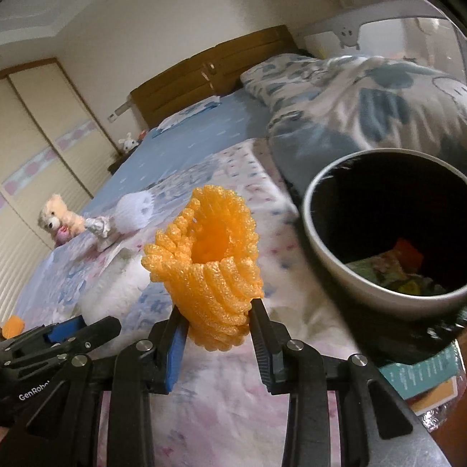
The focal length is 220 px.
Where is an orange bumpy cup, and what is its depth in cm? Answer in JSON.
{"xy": [205, 255], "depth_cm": 11.6}
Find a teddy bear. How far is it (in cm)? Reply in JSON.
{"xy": [61, 222], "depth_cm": 61.5}
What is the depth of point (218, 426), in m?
0.111
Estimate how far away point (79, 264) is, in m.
0.426
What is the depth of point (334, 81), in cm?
40.9
